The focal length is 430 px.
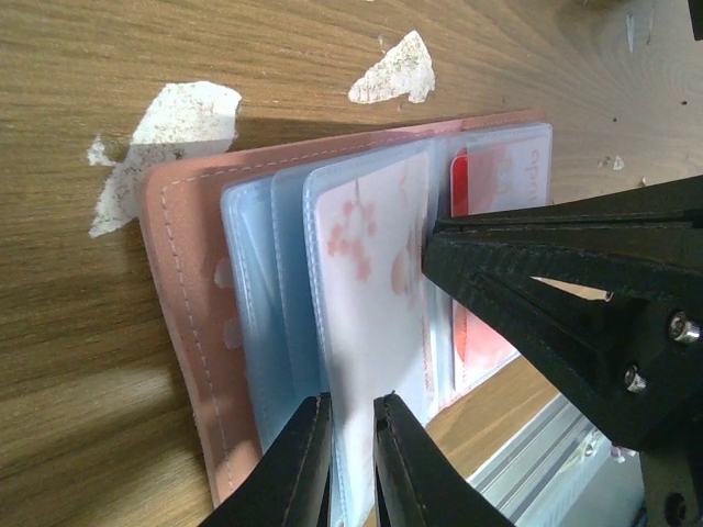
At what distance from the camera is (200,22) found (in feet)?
0.255

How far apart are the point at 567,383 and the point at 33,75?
139 mm

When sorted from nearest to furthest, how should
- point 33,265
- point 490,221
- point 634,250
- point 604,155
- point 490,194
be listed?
1. point 33,265
2. point 634,250
3. point 490,221
4. point 490,194
5. point 604,155

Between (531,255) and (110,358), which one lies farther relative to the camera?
(531,255)

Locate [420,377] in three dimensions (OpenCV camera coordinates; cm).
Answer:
(2.2, 3.4, 13.4)

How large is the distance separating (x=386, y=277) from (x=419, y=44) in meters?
0.065

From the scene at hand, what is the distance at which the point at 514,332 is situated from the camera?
4.88 inches

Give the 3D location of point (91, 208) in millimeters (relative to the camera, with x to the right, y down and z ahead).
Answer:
(-44, -10, 72)

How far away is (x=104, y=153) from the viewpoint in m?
0.072

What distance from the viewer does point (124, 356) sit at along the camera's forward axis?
0.266 feet

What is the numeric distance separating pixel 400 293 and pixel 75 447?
0.261ft

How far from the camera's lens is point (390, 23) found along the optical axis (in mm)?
109

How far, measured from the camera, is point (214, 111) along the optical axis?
0.083m

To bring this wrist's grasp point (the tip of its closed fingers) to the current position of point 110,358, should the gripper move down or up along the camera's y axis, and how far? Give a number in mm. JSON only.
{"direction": "up", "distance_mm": 17}

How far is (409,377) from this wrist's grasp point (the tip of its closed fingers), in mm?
37

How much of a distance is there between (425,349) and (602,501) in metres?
0.438

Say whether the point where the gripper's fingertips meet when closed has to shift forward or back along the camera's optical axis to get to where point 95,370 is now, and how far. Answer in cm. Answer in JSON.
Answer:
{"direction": "back", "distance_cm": 1.7}

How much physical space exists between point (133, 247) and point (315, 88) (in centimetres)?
5.3

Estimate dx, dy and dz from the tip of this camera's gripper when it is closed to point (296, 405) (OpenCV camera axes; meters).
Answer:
(-0.013, -0.002, 0.004)

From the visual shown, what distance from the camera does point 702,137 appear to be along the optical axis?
0.402 metres

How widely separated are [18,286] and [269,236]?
41 mm

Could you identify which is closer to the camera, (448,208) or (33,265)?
(33,265)

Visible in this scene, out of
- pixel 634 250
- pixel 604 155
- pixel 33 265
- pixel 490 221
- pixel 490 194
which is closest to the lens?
pixel 33 265

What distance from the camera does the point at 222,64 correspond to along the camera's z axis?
82mm

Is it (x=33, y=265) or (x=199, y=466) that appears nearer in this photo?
(x=33, y=265)

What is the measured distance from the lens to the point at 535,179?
161mm

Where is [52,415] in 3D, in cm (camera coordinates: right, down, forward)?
(-5.2, 2.6, 7.5)
